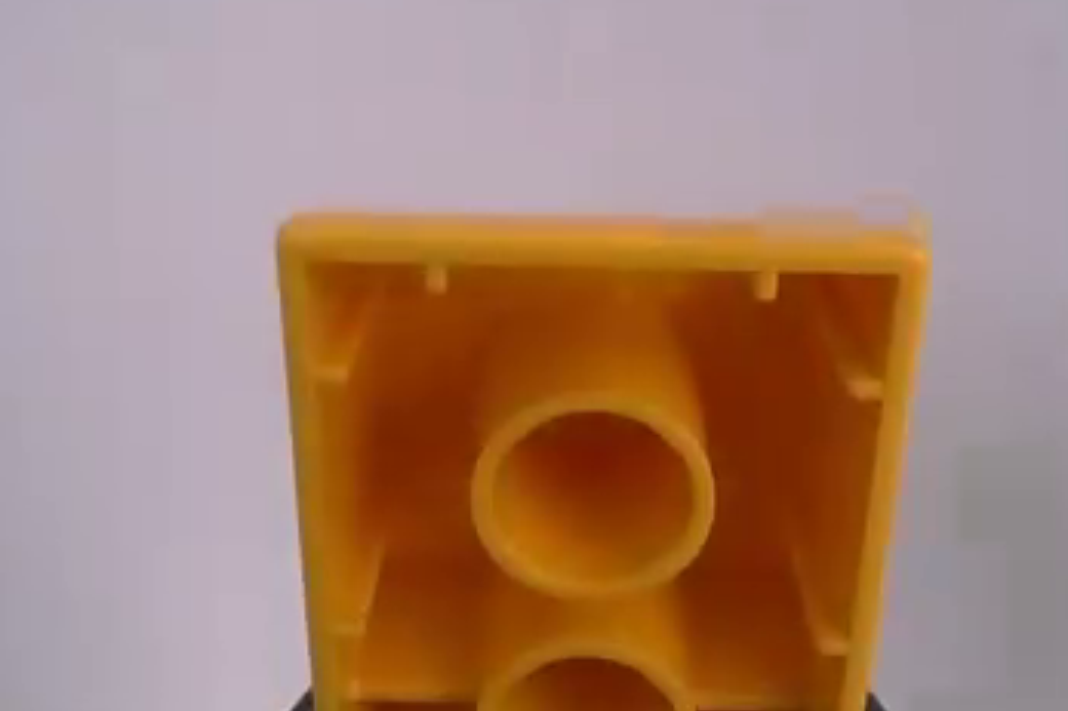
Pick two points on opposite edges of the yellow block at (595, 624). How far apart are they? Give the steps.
Physical size ~ 3.4 cm
Edges: (309, 624), (875, 624)
Apparent size = 875 - 309 = 566 px
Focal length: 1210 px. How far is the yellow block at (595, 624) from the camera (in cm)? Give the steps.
Depth = focal length * physical size / apparent size = 1210 * 3.4 / 566 = 7.3 cm
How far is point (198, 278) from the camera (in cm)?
27.0
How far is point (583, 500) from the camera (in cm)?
7.9
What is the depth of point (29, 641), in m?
0.23
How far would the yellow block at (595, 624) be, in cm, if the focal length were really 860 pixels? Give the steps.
Depth = focal length * physical size / apparent size = 860 * 3.4 / 566 = 5.2 cm
